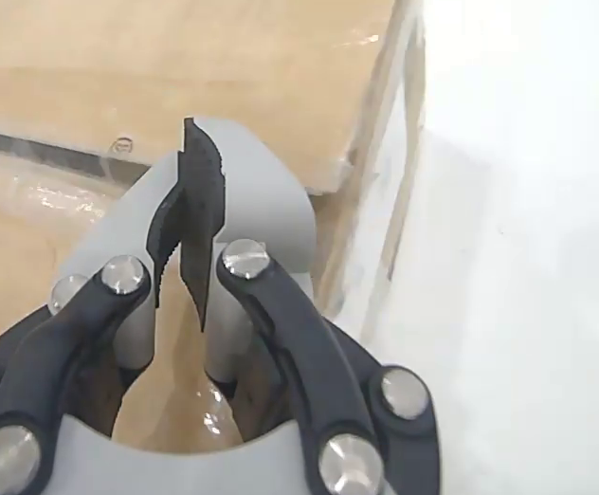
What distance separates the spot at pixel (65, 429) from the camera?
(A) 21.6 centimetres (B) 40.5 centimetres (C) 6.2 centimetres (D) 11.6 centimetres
C
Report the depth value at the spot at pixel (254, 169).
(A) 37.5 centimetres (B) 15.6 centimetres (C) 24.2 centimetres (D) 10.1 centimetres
D
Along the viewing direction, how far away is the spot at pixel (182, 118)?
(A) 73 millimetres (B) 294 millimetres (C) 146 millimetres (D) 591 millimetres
C
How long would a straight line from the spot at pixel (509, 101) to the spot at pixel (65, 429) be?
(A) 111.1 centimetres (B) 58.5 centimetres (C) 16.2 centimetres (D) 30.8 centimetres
D
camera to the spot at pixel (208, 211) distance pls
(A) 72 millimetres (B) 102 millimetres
B
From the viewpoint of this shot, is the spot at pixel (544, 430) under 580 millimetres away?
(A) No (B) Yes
B
